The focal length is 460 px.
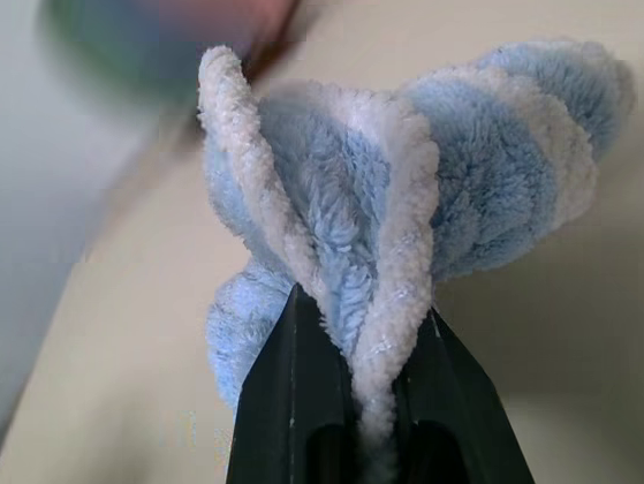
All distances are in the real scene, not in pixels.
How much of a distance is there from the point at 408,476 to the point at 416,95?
0.216ft

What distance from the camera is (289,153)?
0.244ft

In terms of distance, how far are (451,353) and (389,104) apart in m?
0.041

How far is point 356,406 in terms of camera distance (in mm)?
61

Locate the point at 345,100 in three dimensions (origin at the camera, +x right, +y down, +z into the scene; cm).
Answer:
(0.4, -2.5, 8.1)

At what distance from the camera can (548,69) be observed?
93 mm

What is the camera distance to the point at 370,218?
2.80 inches

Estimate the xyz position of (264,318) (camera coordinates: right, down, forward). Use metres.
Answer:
(-0.011, 0.014, 0.085)

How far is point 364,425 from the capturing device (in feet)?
0.198

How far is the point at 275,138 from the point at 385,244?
0.027m

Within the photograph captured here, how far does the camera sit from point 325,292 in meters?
0.067

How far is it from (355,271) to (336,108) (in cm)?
3.1

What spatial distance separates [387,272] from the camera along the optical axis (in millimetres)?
63

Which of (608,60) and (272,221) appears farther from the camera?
(608,60)

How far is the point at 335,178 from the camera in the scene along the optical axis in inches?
2.85

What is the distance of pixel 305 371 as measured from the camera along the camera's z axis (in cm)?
6.0

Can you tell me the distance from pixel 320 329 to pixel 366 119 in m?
0.036

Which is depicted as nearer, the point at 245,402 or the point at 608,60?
the point at 245,402

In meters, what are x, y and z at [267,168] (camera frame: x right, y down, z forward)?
(-0.008, -0.011, 0.067)

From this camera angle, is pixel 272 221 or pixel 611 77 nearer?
pixel 272 221
